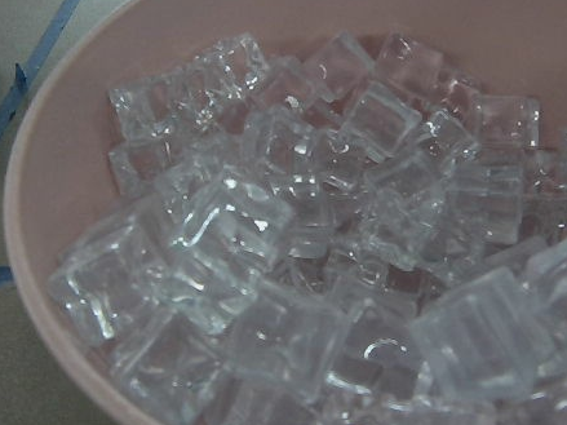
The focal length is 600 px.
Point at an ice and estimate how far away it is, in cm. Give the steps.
Position in the image: (167, 366)
Edges: (131, 334), (206, 404)
Size in pixels = √((206 - 131)² + (404 - 334)²) = 103 px
True size ≈ 2.3 cm
Distance = focal length · true size / size in pixels = 600 · 2.3 / 103 = 13.4 cm
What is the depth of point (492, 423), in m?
0.128
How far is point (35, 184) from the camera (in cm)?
15.5
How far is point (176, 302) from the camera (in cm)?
14.2
